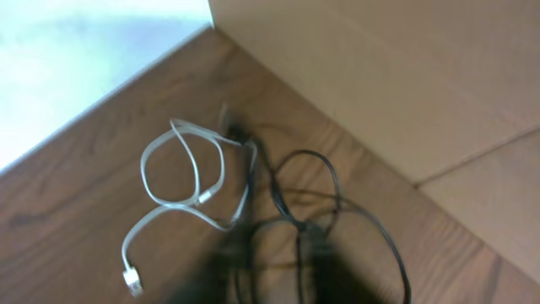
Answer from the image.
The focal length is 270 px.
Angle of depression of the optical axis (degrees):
68
